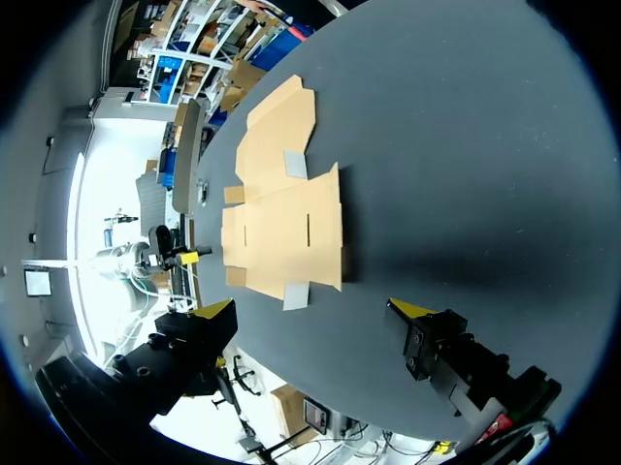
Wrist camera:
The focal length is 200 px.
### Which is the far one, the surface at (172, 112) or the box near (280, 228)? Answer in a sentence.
I think the surface at (172, 112).

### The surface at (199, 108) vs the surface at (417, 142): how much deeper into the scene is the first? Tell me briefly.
1.652 m farther.

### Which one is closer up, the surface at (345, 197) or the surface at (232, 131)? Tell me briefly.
the surface at (345, 197)

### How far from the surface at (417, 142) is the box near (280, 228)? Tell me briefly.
Roughly 0.233 m in a straight line.

